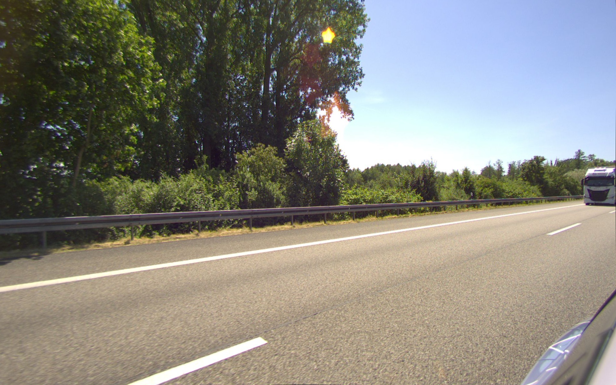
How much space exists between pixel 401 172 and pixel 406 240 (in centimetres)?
1623

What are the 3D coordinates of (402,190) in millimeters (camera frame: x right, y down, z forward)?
(7308, 105, 23684)

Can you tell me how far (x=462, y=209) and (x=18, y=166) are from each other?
78.7 feet

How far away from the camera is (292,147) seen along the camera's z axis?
16.7 metres

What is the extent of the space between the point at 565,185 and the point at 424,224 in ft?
190

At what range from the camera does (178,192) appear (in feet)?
41.5

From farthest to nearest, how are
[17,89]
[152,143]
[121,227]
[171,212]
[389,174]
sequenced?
[152,143] > [389,174] > [171,212] > [121,227] > [17,89]

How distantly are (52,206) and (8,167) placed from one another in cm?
143

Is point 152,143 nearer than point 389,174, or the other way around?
point 389,174

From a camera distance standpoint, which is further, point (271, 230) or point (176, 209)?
point (176, 209)

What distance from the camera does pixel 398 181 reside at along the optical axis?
23455 mm

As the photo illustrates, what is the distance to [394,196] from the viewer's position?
66.2ft

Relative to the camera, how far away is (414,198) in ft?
72.5

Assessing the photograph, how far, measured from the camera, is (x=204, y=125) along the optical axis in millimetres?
29646

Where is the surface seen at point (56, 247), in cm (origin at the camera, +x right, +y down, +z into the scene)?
(-625, 143, 806)

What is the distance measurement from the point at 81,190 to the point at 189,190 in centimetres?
352

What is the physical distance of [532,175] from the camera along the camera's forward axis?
50271 millimetres

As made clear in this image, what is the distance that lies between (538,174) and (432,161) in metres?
35.9

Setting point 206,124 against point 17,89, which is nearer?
point 17,89

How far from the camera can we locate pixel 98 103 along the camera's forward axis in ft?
35.1

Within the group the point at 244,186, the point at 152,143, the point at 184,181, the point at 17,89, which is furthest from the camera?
the point at 152,143

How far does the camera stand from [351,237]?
9.60m

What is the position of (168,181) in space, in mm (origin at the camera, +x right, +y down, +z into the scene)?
(-5177, -268, 12190)
